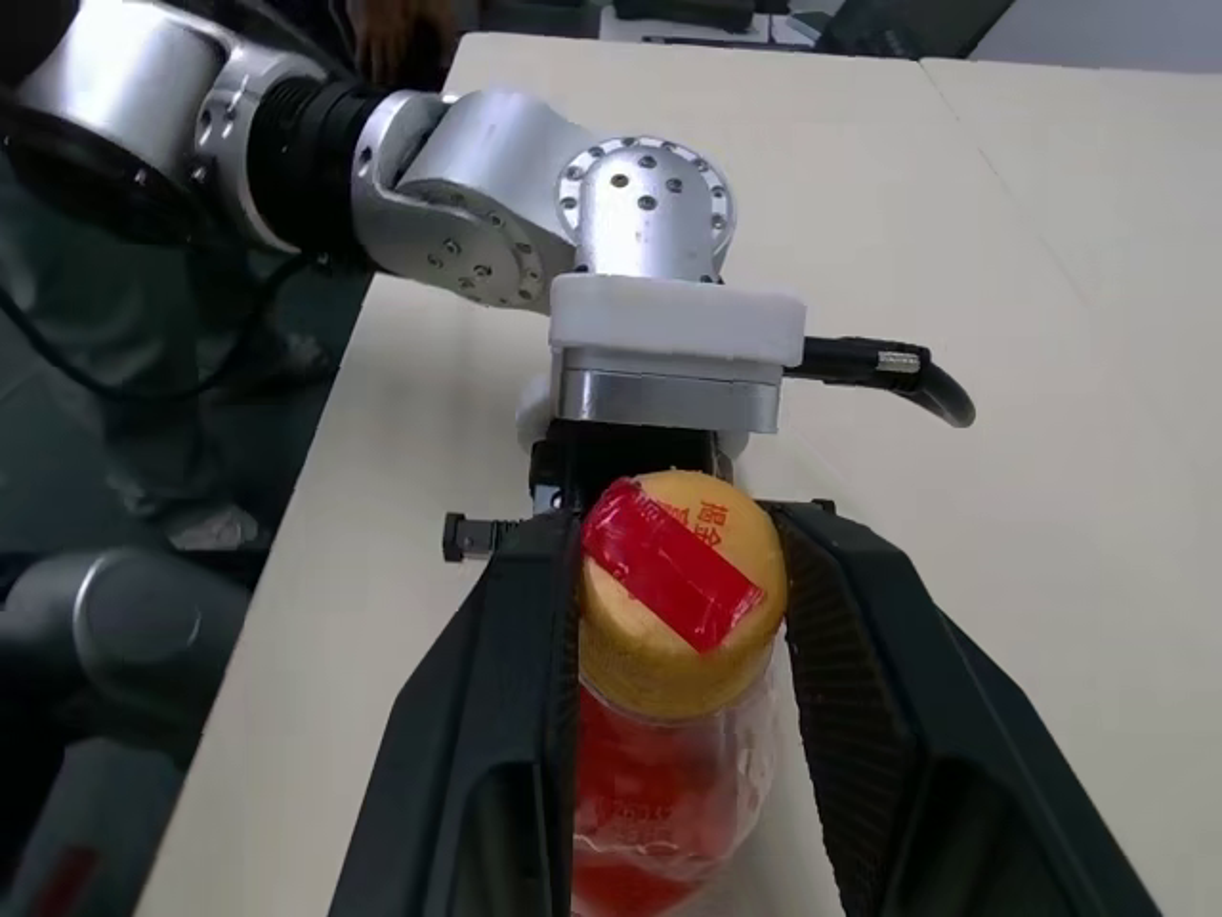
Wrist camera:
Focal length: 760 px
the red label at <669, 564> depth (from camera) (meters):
0.089
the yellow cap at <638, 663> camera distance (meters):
0.088
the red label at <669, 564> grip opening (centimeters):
1.2
